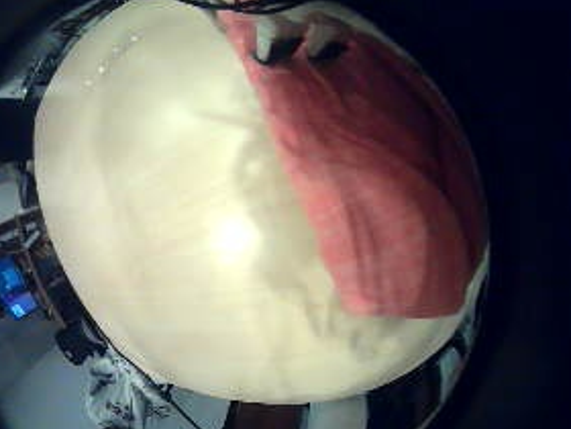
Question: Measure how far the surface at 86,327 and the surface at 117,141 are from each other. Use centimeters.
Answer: Close to 208.4 centimeters.

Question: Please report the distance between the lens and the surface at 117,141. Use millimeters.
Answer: The camera is 56 millimeters from the surface at 117,141.

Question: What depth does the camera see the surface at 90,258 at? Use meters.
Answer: I'd estimate 0.064 meters.

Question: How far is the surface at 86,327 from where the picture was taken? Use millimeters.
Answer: I'd say 296 millimeters.

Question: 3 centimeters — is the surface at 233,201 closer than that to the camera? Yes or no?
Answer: No.

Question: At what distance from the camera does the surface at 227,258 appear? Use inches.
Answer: I'd say 2.9 inches.

